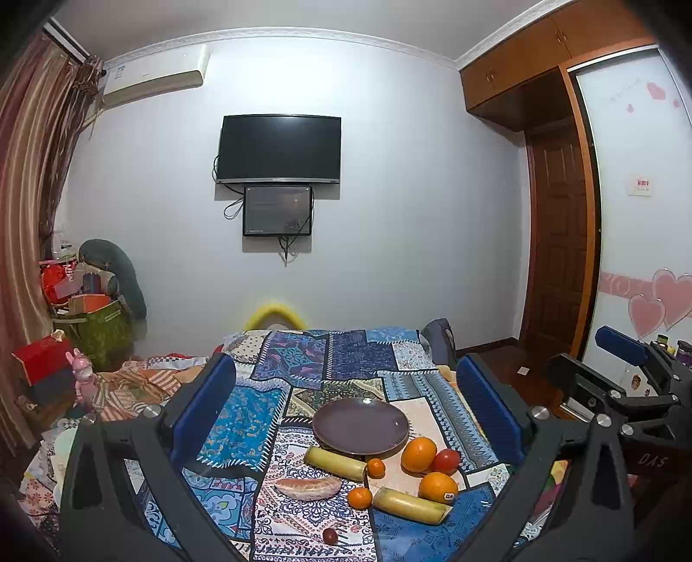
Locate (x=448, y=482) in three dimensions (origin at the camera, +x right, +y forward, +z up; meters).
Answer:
(0.146, 0.280, -0.296)

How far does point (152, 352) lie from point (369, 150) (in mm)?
1972

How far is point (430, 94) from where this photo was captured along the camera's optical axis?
159.1 centimetres

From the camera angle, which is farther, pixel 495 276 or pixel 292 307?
pixel 495 276

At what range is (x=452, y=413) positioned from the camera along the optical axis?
0.513 m

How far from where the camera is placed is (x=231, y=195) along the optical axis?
1404mm

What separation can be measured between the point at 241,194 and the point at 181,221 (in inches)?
15.98

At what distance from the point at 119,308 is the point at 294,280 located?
1147 millimetres

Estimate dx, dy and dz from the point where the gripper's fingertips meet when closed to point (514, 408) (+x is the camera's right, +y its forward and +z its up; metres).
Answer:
(0.061, -0.057, -0.012)

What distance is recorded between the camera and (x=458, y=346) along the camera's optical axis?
6.492 ft

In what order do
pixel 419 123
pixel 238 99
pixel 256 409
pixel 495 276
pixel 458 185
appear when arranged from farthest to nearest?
pixel 495 276
pixel 458 185
pixel 419 123
pixel 238 99
pixel 256 409

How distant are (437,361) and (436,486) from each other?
1.408m

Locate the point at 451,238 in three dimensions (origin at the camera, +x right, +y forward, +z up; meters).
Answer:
(0.752, 1.800, 0.287)

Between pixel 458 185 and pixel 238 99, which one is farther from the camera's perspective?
pixel 458 185

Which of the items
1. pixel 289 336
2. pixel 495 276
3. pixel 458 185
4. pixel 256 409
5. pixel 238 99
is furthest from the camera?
pixel 495 276

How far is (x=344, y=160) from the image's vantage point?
5.032 ft

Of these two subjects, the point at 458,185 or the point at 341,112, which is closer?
the point at 341,112

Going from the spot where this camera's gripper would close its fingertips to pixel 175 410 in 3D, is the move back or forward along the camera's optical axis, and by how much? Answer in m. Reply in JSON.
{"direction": "back", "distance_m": 0.059}

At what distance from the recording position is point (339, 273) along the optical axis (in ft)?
5.366

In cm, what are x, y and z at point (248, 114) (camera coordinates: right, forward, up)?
(-58.7, 127.9, 97.3)

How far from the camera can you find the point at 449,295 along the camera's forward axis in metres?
1.867

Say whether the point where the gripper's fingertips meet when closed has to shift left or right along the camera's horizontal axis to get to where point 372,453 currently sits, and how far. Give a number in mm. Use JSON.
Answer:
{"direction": "right", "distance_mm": 44}

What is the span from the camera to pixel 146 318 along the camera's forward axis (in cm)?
135.6

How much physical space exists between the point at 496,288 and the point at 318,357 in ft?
5.936

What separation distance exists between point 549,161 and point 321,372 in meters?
2.320

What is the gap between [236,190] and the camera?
1408 mm

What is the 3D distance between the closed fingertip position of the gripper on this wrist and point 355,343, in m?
0.754
